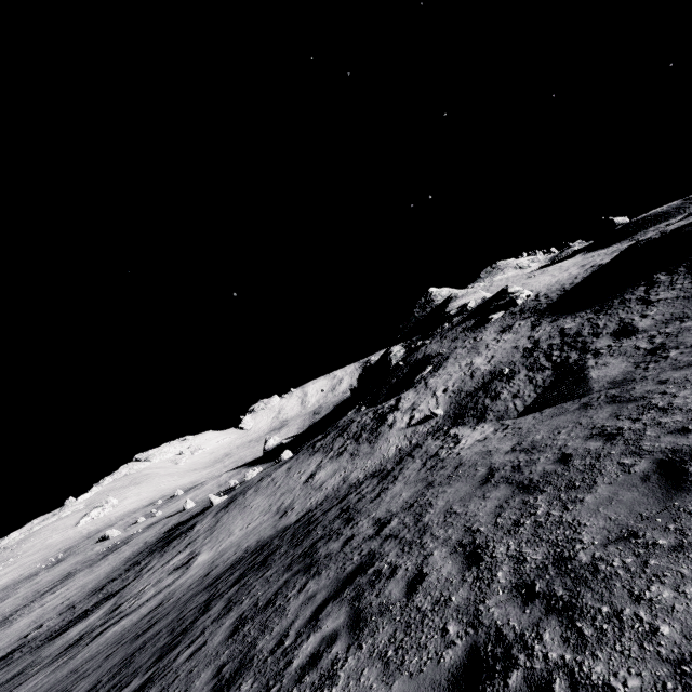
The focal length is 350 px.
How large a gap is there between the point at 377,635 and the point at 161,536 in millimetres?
37993

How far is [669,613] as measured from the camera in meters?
3.08

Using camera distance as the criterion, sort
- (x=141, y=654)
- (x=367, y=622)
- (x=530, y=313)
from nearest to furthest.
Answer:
(x=367, y=622) < (x=141, y=654) < (x=530, y=313)

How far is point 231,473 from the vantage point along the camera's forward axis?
72.8 meters

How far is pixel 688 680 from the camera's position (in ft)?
8.35

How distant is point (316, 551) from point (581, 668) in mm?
8095

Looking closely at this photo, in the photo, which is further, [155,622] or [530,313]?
[530,313]

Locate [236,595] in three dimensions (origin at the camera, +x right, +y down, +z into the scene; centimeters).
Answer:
(-321, 729, 1012)

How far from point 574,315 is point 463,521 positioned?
2187 cm

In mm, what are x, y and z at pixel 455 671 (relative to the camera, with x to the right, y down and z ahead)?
(1165, 3460, 3672)

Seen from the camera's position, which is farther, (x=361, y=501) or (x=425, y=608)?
(x=361, y=501)

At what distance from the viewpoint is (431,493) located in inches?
381

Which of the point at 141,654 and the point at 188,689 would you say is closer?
the point at 188,689

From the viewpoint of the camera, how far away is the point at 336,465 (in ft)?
74.2

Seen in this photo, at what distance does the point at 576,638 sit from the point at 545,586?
875 mm

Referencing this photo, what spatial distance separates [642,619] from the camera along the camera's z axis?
10.4 feet

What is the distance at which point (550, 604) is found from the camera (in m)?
3.87

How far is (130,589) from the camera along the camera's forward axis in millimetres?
20000

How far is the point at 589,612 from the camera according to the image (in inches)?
138

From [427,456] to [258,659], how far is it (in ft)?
32.8

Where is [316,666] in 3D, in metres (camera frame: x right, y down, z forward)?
(-0.43, 4.59, 4.96)

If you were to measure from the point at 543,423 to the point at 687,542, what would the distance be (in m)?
7.67

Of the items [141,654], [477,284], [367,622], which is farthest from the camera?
[477,284]
